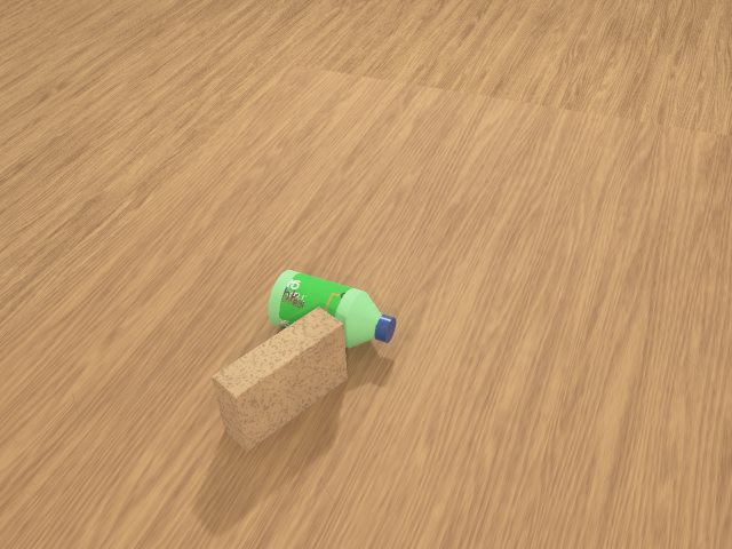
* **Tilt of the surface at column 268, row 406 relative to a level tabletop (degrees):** 90°
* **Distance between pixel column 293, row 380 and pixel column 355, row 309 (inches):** 4.6 inches
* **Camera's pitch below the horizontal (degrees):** 41°
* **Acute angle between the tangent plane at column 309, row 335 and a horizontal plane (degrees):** 0°
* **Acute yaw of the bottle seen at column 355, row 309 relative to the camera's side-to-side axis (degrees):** 25°
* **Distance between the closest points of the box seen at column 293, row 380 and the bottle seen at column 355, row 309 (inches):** 0.4 inches
